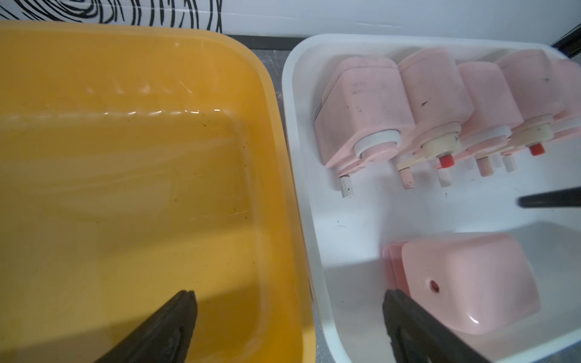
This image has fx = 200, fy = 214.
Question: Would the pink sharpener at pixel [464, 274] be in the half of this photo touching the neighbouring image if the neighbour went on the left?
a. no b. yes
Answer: a. no

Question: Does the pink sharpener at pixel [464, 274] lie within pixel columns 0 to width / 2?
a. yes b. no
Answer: b. no

